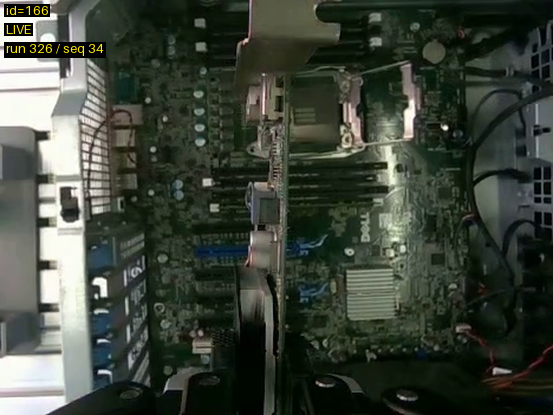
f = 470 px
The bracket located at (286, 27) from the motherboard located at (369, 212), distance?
Approximately 31.2 cm.
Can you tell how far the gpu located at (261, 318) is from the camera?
I'd say 14.0 cm.
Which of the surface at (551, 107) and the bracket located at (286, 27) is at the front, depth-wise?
the bracket located at (286, 27)
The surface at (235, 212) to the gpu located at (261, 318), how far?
roughly 26.9 cm
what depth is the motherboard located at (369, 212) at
The motherboard located at (369, 212) sits about 41.6 cm away.
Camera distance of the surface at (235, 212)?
Looks like 40.5 cm.
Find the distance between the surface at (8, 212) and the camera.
Roughly 40.4 cm.
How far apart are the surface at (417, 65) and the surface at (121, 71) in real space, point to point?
Looks like 25.7 cm.
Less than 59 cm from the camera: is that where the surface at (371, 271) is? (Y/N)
Y
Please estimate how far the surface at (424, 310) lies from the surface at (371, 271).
It comes to 6.1 cm.
